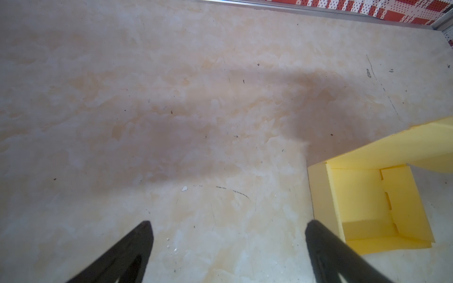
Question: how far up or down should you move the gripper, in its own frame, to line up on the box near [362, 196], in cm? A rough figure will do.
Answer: It's 11 cm down in the gripper's frame.

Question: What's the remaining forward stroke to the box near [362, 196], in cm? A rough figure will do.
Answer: Around 13 cm forward.

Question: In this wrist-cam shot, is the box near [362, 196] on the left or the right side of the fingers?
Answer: Right, I think.

